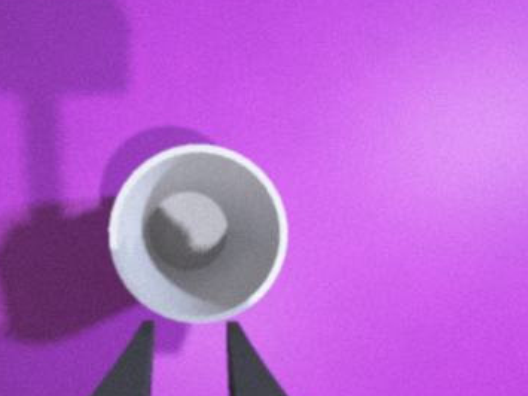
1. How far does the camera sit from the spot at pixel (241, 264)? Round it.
24 cm
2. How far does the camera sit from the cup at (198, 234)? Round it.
28 cm
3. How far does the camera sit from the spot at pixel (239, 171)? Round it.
21 cm
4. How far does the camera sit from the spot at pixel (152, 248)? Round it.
27 cm
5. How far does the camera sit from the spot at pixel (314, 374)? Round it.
29 cm
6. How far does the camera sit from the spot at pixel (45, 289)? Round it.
26 cm
